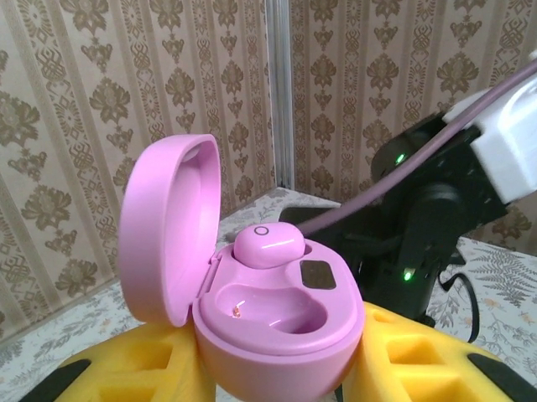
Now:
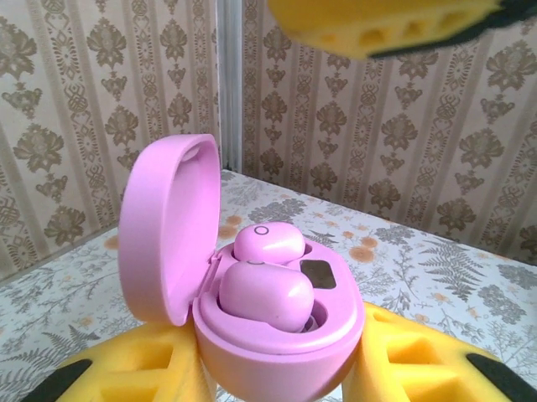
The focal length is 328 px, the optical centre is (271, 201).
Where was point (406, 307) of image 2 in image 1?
[455, 311]
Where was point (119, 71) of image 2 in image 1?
[189, 108]
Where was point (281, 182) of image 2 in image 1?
[332, 197]
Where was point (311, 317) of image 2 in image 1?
moved
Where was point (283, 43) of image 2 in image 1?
[328, 71]
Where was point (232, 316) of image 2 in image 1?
moved
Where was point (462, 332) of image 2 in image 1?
[514, 336]
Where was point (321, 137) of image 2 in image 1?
[368, 153]
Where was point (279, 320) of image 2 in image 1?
moved
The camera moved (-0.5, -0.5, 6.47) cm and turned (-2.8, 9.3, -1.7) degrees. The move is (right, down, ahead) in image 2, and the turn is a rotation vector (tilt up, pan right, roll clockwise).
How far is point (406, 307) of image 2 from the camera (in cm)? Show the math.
In image 1: (455, 311)
Lens distortion: small
With the camera's turn undone = (455, 311) rotated by (2.8, -9.3, 1.7) degrees = (386, 291)
Parallax in x = 386 - 406 = -20 px
Pixels from centre = 386 - 271 = 115 px
Depth = (focal length · move right - pixels from centre · move ahead) / parallax = (328 · (-0.5) - 115 · 6.47) / (-20) = (-164 - 744.05) / (-20) = -908.05 / (-20) = 45.4 cm
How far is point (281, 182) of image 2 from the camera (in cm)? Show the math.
In image 1: (332, 197)
Lens distortion: small
With the camera's turn undone = (332, 197) rotated by (2.8, -9.3, 1.7) degrees = (278, 182)
Parallax in x = 278 - 281 = -3 px, too small to triangulate
Estimated depth ≈ 83.1 cm
